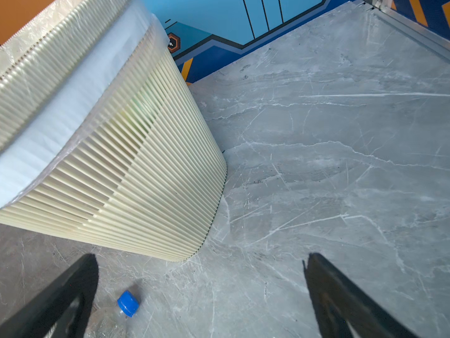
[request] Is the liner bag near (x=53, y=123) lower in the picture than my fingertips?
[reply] No.
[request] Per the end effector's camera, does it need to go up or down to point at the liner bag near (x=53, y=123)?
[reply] Up.
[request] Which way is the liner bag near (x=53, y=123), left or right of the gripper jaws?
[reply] Left.
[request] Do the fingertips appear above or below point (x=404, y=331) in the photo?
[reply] Above.
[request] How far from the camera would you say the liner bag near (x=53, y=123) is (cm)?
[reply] 13.3 cm.
